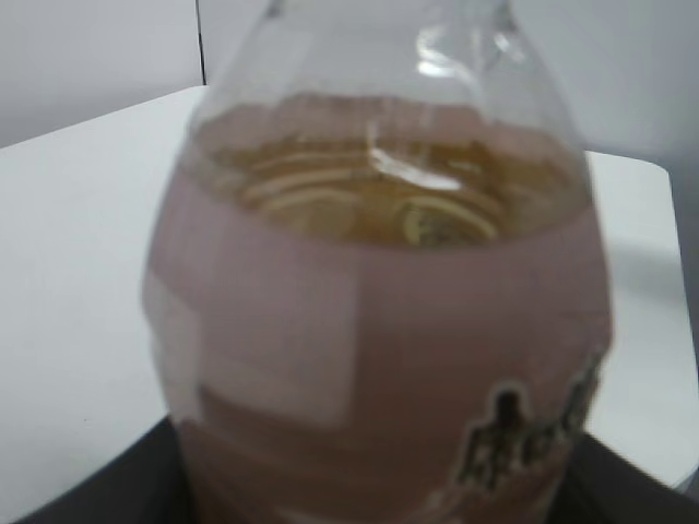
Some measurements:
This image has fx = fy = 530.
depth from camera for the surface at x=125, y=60 51.5 centimetres.
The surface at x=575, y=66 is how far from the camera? 42.4 centimetres.
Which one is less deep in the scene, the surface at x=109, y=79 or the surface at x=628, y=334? The surface at x=628, y=334.
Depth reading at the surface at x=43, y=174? 35.9 centimetres.
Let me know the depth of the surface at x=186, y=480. 7.4 centimetres.
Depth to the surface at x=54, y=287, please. 26.9 centimetres.
